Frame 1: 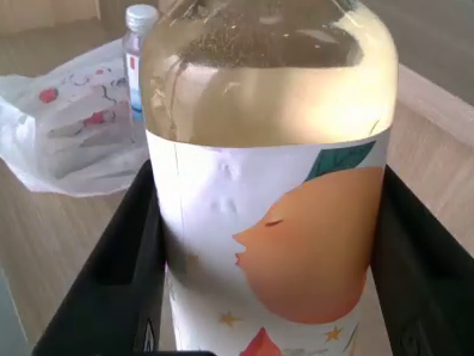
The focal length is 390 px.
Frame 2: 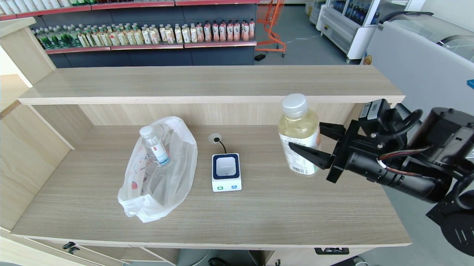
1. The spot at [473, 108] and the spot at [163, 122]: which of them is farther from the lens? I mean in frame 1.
spot at [473, 108]
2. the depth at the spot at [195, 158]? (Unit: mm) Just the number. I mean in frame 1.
83
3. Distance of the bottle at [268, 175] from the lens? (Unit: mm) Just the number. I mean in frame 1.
82
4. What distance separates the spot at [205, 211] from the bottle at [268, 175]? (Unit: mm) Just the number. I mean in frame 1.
17
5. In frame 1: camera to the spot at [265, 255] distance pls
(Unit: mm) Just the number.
91
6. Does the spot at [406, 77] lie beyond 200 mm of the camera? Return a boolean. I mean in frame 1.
True
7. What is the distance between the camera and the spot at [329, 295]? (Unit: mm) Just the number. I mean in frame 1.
101
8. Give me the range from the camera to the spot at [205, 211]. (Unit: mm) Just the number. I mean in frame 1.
88
